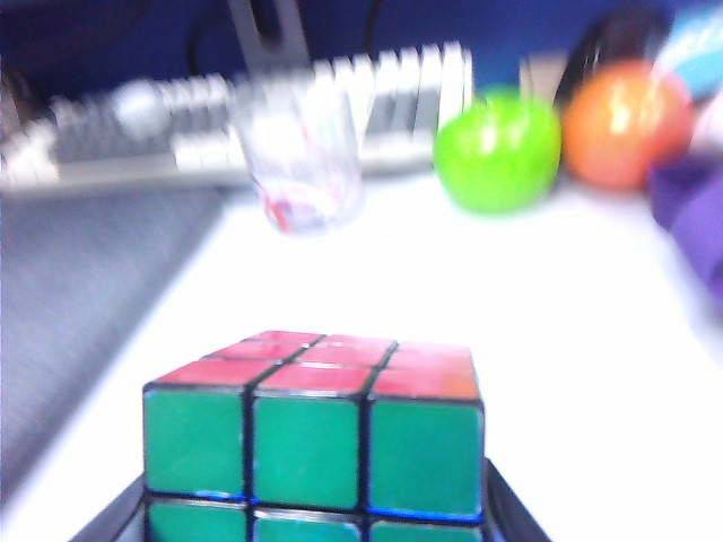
the cube at pixel (x=307, y=405) grip opening (millimetres) = 18
